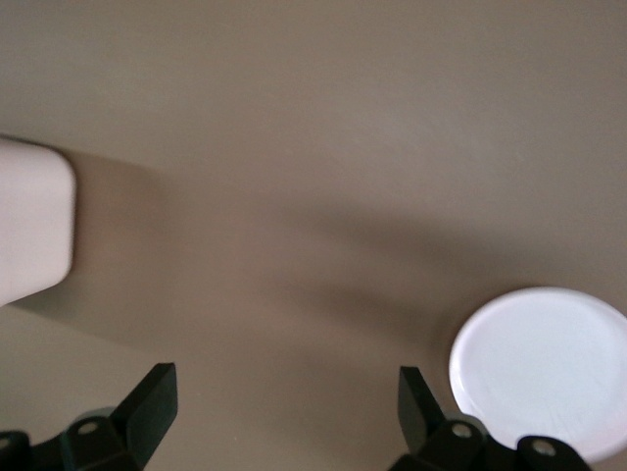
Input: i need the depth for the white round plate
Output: 39.6 cm.
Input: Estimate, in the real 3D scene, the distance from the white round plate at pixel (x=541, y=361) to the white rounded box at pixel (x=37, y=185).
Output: 60.8 cm.
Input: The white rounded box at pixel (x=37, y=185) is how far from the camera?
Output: 45.4 cm.
